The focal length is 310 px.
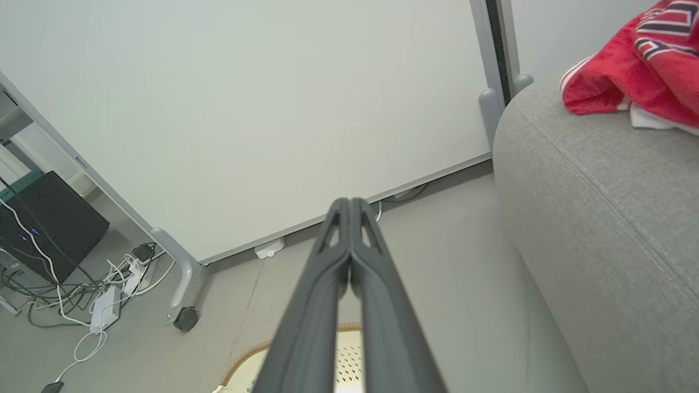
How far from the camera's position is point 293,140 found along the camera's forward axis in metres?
0.76

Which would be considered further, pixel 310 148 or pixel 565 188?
pixel 310 148

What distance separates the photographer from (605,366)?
253 millimetres

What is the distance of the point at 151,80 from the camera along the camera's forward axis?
665 mm

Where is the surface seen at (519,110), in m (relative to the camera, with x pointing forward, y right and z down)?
(0.413, 0.233, -0.119)

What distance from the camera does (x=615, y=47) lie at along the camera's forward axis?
0.885 ft

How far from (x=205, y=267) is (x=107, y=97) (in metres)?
0.65

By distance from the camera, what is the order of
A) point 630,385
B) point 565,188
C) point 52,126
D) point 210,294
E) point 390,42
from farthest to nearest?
point 210,294
point 52,126
point 390,42
point 565,188
point 630,385

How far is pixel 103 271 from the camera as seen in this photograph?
1.53 meters

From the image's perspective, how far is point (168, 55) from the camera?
0.64 metres

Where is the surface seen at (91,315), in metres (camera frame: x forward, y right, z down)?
(1.202, -1.042, 0.480)

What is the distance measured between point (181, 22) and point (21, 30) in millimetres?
351

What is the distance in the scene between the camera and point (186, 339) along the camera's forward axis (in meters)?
0.86

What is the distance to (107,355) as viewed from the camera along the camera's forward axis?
964mm

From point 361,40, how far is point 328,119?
0.617 ft

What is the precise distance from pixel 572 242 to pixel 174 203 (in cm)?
91.5

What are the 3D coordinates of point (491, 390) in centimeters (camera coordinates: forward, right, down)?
(47.4, 22.3, 30.7)

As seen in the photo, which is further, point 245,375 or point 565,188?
point 245,375

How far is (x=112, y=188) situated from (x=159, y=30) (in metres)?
0.47

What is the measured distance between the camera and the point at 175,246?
0.95m

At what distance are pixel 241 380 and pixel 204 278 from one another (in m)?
0.64

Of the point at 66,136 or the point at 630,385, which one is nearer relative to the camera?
the point at 630,385

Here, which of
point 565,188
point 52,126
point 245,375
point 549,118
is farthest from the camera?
point 52,126
